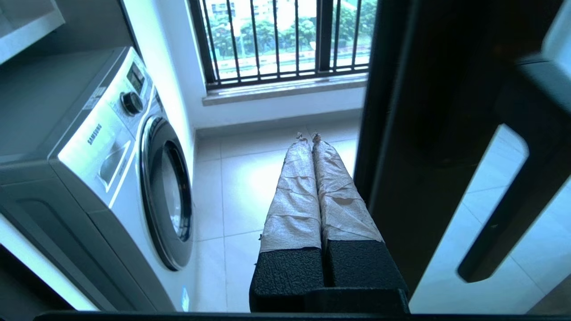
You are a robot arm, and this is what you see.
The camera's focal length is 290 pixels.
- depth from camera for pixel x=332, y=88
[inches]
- Looks like 79.1in.
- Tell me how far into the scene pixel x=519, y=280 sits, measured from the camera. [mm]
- 1189mm from the camera.
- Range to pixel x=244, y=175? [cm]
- The camera is 171.9cm from pixel x=244, y=175.
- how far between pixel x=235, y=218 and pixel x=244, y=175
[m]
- Approximately 0.315m.
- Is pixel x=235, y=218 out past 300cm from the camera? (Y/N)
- N
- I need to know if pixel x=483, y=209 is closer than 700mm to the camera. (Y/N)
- N
